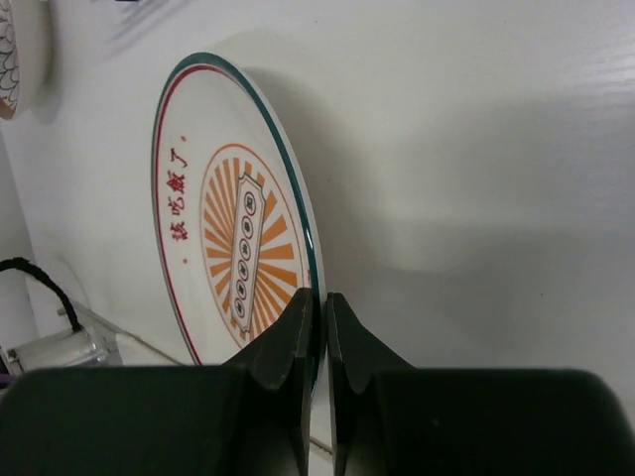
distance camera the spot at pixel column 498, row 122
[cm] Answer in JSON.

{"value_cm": 13.4}

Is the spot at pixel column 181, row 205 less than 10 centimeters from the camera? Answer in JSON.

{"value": false}

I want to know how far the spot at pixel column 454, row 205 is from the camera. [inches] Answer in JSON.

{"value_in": 5.9}

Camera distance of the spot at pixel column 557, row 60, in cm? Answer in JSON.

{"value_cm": 11.9}

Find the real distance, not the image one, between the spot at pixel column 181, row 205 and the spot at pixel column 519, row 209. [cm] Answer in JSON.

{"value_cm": 19.5}

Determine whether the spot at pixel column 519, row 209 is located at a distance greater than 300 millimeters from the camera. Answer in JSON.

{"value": false}

